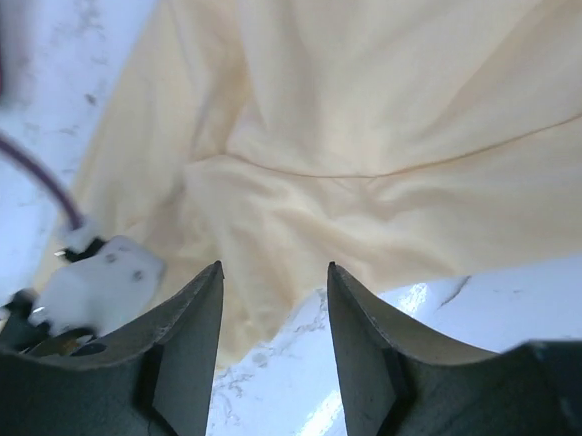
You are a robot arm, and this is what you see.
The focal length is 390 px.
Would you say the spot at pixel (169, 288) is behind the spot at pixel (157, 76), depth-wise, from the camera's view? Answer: yes
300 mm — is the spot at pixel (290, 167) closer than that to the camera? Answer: yes
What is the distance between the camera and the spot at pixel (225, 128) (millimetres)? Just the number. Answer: 267
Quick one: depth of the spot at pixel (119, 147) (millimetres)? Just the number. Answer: 297
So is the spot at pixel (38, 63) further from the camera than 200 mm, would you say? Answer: yes
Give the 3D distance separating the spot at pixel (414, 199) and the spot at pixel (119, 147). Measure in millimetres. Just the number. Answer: 219
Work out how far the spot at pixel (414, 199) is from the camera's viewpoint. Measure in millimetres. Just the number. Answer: 238
